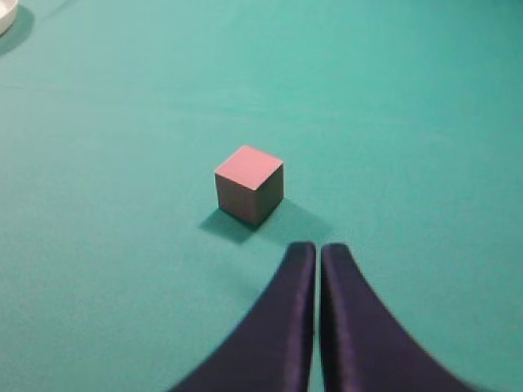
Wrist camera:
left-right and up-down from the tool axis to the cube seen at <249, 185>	left 3 cm / down 8 cm
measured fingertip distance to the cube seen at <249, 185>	17 cm
